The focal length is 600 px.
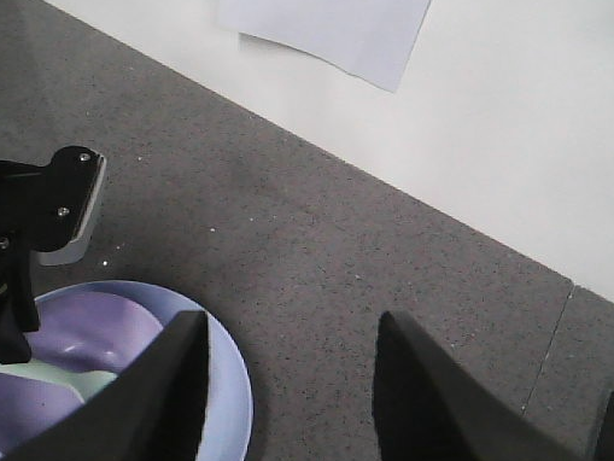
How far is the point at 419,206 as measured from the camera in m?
0.658

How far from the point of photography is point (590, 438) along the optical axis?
20.04 inches

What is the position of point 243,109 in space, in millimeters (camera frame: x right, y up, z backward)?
(-77, 149, -726)

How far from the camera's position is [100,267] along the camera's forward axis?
0.545m

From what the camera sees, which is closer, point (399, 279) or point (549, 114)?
point (549, 114)

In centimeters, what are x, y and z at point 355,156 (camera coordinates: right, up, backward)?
(5.6, 8.5, -67.8)

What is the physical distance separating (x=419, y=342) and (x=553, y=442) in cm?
3.0

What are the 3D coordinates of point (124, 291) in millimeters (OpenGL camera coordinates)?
(-151, -51, -502)

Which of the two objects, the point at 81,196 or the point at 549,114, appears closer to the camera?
the point at 81,196

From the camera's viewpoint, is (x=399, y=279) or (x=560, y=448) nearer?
(x=560, y=448)

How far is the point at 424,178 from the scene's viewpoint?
2.113 feet

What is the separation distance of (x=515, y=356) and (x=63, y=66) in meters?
0.605

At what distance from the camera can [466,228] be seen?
648 millimetres

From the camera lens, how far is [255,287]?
555mm

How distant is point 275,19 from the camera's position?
1.988 ft

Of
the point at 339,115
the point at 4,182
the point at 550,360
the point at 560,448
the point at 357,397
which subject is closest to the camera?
the point at 560,448

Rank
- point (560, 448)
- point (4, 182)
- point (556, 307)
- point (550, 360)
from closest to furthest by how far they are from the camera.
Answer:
point (560, 448), point (4, 182), point (550, 360), point (556, 307)

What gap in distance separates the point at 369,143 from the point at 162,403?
0.593 metres

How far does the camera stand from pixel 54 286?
0.525 metres

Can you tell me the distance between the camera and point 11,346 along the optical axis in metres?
0.366

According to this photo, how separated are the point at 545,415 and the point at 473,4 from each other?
0.352m

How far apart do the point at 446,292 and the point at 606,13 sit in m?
0.275

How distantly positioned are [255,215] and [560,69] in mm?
311
